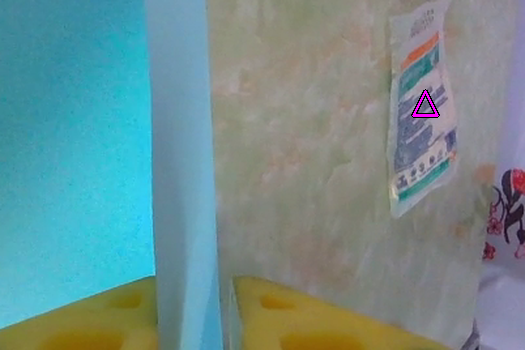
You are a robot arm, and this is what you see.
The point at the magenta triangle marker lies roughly 11 inches from the fingertips.
